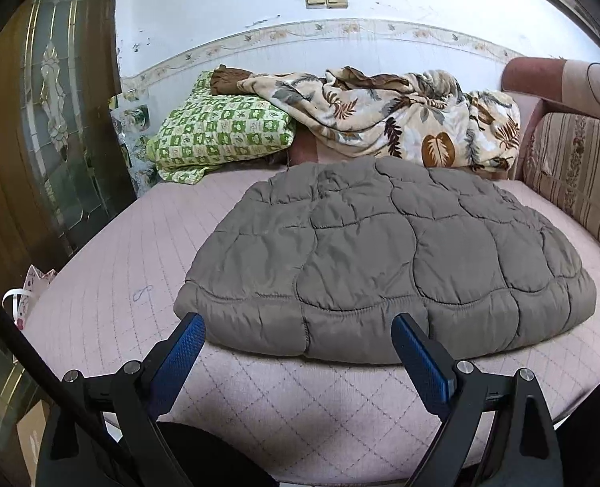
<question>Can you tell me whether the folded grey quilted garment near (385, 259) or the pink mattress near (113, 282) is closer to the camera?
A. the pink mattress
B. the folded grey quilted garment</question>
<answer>B</answer>
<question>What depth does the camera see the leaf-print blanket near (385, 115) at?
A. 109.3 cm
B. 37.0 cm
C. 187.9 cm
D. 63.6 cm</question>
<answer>D</answer>
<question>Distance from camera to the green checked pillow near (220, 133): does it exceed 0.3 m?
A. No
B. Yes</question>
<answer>B</answer>
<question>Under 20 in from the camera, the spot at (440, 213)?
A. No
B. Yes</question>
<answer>B</answer>
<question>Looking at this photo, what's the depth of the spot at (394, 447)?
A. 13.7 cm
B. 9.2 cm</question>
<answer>A</answer>
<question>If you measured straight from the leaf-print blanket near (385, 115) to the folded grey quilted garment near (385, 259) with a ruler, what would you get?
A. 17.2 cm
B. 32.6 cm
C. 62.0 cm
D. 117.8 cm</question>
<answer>C</answer>
